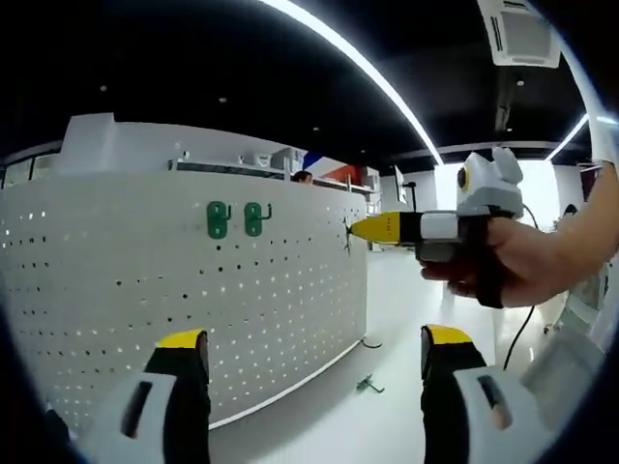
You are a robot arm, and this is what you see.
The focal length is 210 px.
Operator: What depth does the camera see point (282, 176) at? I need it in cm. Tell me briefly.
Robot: Seen from the camera, point (282, 176) lies at a depth of 284.6 cm.
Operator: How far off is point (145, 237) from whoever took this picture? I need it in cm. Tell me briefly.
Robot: The camera sees point (145, 237) at a depth of 16.1 cm.
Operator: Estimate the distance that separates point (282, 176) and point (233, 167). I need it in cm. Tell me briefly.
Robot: The actual distance between point (282, 176) and point (233, 167) is close to 79.2 cm.
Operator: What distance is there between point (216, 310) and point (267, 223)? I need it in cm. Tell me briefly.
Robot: The segment joining point (216, 310) and point (267, 223) has a length of 13.5 cm.
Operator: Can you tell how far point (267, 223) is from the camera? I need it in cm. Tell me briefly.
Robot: The range from the camera to point (267, 223) is 27.7 cm.
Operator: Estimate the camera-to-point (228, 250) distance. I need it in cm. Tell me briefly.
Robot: Relative to the camera, point (228, 250) sits at a depth of 23.5 cm.
